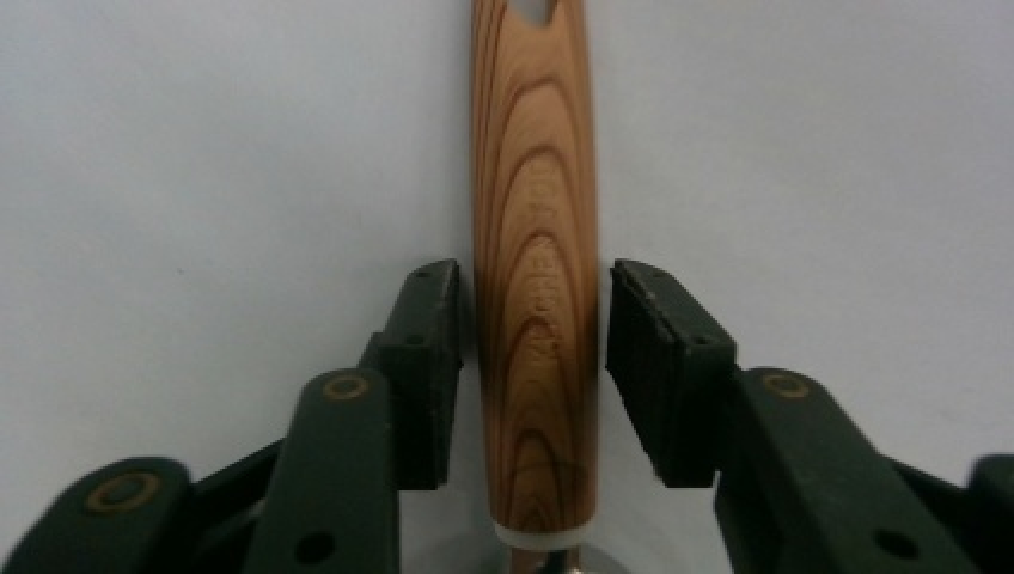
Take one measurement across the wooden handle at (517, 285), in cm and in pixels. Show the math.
True size ≈ 2.0 cm
Endpoints: (474, 287), (598, 284)
Size in the image = sqrt((598 - 474)^2 + (287 - 284)^2) = 124 px
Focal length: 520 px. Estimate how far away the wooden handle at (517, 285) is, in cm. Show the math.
Distance from the camera = focal length * true size / size in the image = 520 * 2.0 / 124 = 8.4 cm
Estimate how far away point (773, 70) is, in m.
0.106
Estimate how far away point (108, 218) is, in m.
0.102
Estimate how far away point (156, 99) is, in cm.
10.0
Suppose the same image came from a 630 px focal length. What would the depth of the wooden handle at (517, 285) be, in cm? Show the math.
Distance from the camera = focal length * true size / size in the image = 630 * 2.0 / 124 = 10.2 cm
